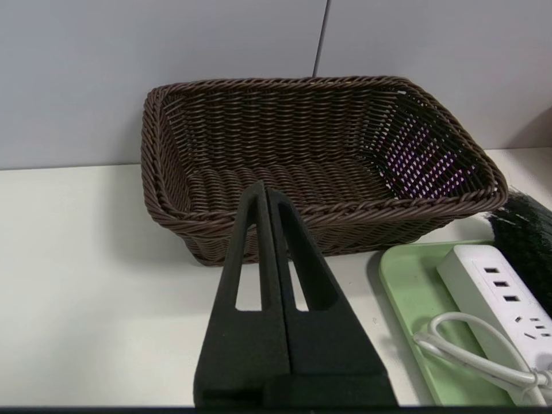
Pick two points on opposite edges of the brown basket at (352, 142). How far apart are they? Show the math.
Physical size ≈ 29.7 cm
Edge pixels: (142, 178), (481, 150)
Apparent size = √((481 - 142)² + (178 - 150)²) = 340 px
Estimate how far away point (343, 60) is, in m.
0.396
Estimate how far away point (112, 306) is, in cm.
32.2
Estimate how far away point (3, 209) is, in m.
0.401
